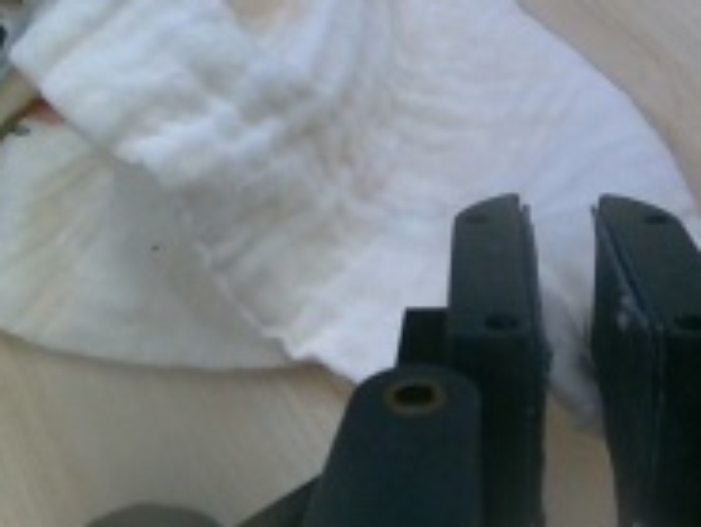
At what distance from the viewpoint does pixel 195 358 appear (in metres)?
0.172

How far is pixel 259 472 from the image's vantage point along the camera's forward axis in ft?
0.514

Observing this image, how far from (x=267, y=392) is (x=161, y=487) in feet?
0.082

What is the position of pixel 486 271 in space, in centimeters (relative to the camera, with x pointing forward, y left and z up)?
(8.7, -1.5, -0.1)

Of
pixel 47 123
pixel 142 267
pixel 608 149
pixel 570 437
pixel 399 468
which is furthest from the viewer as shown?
pixel 47 123

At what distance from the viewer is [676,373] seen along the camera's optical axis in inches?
2.84

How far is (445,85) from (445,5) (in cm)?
2.5

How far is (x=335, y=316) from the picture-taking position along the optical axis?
0.537 feet

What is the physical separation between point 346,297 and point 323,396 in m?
0.019

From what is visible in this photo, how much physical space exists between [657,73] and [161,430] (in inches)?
5.21

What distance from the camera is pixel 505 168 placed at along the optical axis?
0.166 m

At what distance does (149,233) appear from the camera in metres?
0.187

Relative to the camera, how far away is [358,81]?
18.1 cm

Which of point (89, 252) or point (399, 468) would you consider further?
point (89, 252)

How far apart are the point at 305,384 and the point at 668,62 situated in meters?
0.111

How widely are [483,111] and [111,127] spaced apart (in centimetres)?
7.5

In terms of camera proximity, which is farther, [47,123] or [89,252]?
[47,123]

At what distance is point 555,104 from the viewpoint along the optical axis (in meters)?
0.173

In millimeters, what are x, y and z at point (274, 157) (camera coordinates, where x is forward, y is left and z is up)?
(168, 14, 21)

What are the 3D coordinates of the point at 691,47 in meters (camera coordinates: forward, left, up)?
(0.185, -0.082, 0.052)

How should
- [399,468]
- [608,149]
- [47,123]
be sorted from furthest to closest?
[47,123] > [608,149] > [399,468]

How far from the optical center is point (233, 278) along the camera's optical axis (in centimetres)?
16.7

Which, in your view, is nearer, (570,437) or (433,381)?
(433,381)
